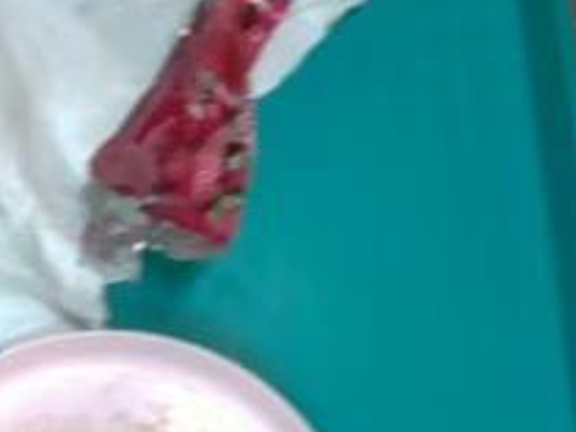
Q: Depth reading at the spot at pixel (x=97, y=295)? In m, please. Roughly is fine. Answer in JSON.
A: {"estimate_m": 0.30}
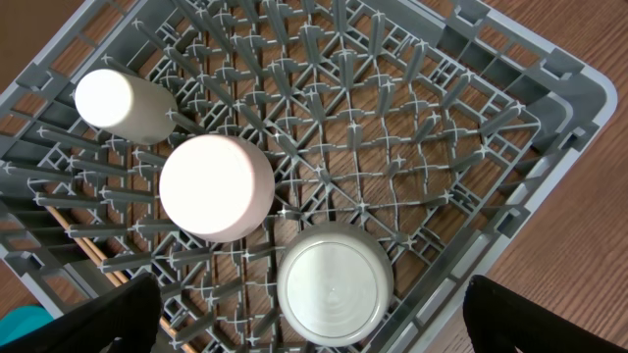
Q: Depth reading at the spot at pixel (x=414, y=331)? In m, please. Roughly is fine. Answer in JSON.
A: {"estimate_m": 0.28}
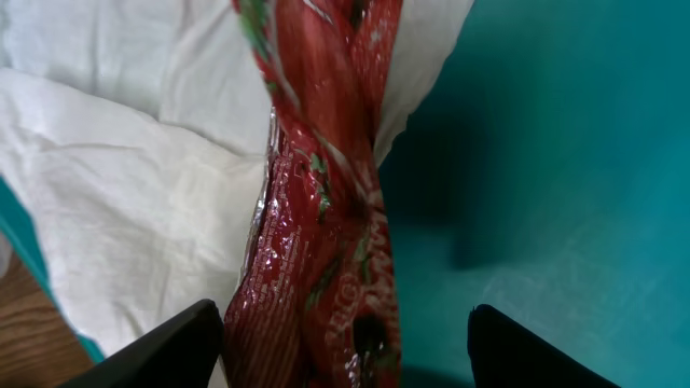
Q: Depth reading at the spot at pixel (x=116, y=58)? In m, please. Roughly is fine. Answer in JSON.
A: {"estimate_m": 0.11}
